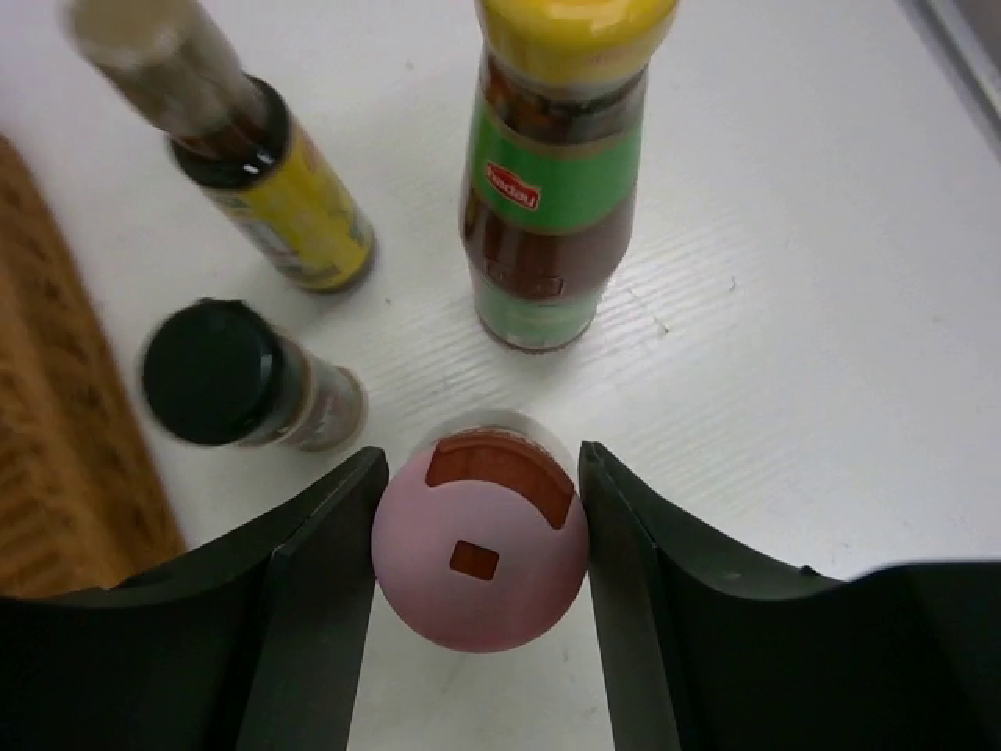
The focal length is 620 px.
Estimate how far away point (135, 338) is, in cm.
27.6
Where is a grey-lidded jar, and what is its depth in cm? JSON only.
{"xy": [227, 382], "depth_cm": 16.6}
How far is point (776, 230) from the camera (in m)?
0.280
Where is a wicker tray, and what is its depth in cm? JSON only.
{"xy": [85, 512], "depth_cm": 20.4}
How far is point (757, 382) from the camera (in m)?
0.269
